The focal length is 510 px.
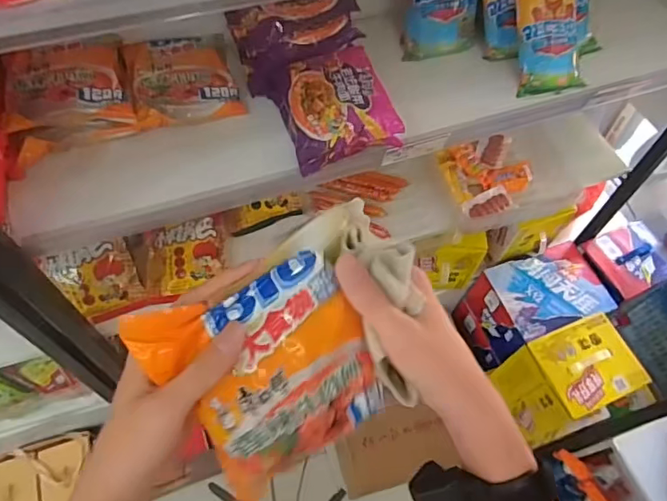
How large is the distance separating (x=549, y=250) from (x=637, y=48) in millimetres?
522

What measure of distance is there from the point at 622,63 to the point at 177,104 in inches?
38.33

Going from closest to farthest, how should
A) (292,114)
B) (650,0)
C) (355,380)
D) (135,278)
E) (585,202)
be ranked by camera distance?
(355,380) → (292,114) → (135,278) → (650,0) → (585,202)

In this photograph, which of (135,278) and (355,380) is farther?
(135,278)

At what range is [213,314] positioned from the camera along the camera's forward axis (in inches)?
12.74

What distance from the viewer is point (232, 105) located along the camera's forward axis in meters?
0.769

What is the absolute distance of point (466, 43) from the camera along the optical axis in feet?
2.840

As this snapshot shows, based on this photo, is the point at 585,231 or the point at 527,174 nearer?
the point at 527,174

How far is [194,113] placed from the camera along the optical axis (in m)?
0.745

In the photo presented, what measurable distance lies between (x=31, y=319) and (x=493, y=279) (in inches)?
39.37

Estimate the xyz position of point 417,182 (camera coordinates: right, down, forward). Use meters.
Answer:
(0.174, -0.139, 1.057)

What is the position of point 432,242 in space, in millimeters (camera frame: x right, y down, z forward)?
(200, -15, 1041)

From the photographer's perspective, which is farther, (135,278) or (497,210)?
(497,210)

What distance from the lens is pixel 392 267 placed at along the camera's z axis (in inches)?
13.24

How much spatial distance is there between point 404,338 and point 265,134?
51.8 centimetres

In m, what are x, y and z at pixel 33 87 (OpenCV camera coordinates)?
(-0.396, -0.215, 0.679)

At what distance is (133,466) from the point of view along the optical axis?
306 mm

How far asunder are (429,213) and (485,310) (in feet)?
1.466

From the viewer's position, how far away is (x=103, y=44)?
759mm

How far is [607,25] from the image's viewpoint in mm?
1141

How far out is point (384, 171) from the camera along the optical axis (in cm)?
110.0

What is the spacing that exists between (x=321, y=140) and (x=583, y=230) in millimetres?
961

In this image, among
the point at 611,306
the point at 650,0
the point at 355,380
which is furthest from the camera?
the point at 611,306
